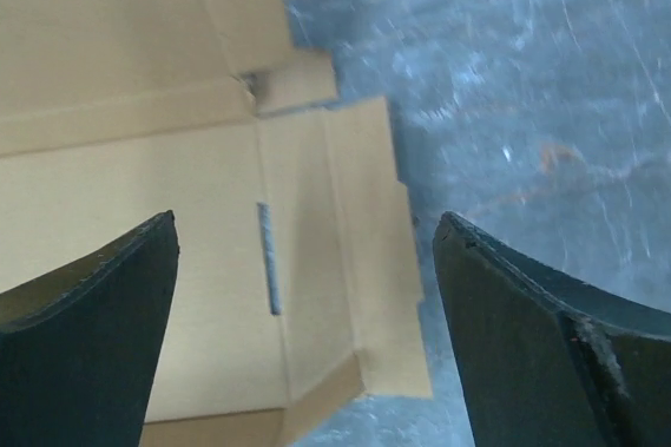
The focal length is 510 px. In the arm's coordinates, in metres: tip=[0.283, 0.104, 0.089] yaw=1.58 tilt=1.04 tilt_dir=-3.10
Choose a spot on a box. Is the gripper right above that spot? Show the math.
Box: at (60, 68)
Spot straight below the gripper: (316, 230)
Offset right in the picture: about -0.092 m
Offset up in the picture: about 0.058 m
Picture right, in the arm's axes = (cos(yaw), sin(yaw)) = (cos(1.58), sin(1.58)) = (-0.009, 1.000)
Picture up, in the arm's axes = (-sin(yaw), cos(yaw)) = (-1.000, -0.009)
Move = offset right * picture right + offset up * picture up = -0.092 * (-0.009, 1.000) + 0.058 * (-1.000, -0.009) = (-0.057, -0.093) m
Goal = tip + move = (0.283, 0.104) + (-0.057, -0.093) = (0.226, 0.011) m
Distance to move = sqrt((-0.057)^2 + (-0.093)^2) = 0.109 m
Lined up (within 0.02 m)? 0.109 >= 0.02, so no
